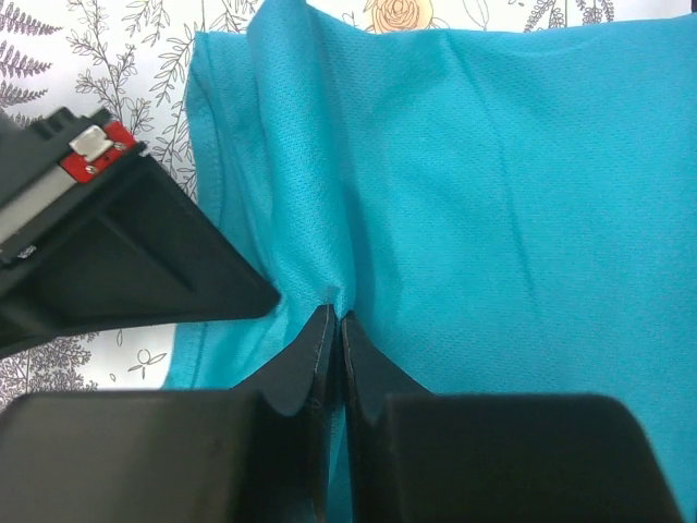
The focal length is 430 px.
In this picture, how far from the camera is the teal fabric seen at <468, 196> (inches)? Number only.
6.5

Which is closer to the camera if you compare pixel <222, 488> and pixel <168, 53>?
pixel <222, 488>

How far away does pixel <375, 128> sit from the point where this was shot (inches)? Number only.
6.7

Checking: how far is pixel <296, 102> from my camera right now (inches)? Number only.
5.8

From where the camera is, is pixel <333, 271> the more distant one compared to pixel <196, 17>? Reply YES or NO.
NO

